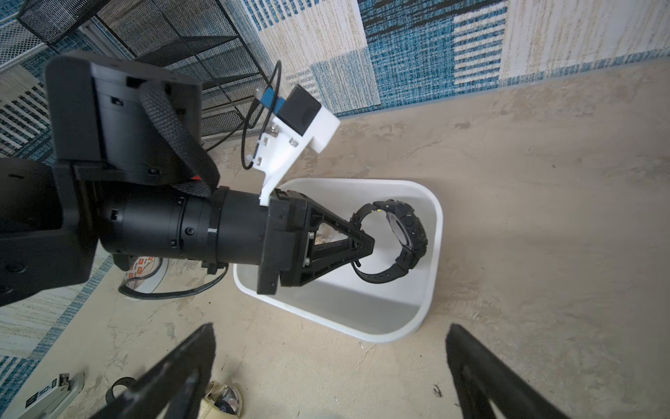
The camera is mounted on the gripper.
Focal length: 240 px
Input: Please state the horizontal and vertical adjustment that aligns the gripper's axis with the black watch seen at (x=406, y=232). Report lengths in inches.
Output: 2.7 inches to the right; 1.2 inches down.
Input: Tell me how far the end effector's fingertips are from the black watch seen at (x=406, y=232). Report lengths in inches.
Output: Approximately 5.8 inches.
